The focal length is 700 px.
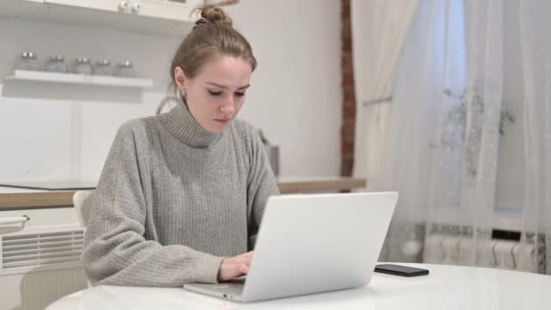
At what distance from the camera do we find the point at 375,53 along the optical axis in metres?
3.47

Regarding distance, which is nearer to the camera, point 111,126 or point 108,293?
point 108,293

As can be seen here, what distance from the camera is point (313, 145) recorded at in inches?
150

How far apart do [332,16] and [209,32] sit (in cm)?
232

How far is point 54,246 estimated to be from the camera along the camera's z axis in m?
2.33

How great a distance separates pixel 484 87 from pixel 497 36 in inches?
8.1

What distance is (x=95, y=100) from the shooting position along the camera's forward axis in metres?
2.99

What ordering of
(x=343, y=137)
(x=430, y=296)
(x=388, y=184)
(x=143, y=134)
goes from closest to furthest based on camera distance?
1. (x=430, y=296)
2. (x=143, y=134)
3. (x=388, y=184)
4. (x=343, y=137)

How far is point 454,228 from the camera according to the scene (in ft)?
9.53

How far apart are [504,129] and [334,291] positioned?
1882 millimetres

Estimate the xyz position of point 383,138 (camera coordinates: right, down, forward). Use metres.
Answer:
(0.52, -0.08, 3.37)

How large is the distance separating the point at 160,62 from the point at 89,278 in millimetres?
1846

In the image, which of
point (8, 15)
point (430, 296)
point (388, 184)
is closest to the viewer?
point (430, 296)

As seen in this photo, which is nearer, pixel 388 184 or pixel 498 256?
pixel 498 256

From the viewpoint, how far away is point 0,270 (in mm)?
2223

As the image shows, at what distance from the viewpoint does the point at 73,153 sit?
293cm

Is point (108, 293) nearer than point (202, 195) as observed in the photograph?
Yes

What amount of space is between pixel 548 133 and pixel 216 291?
5.83 feet

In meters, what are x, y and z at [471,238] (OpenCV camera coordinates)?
(0.80, 0.34, 2.83)

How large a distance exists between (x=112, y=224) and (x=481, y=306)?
2.45ft

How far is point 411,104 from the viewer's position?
3.16 m

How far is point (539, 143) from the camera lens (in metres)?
2.61

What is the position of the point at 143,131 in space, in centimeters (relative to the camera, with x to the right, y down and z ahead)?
(-32, -6, 170)
